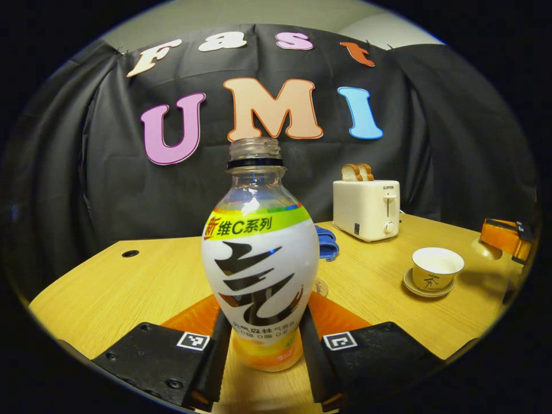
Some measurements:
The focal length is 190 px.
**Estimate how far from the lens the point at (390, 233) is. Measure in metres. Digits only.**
0.413

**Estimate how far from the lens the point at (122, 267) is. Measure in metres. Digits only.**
0.327

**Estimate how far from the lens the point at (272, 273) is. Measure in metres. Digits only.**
0.070

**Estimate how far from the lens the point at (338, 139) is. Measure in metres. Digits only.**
0.691

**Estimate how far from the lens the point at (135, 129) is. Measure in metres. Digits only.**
0.574

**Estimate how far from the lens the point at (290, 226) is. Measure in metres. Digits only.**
0.076

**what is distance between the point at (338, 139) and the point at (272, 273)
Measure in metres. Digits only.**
0.759

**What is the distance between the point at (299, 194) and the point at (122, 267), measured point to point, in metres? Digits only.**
0.667

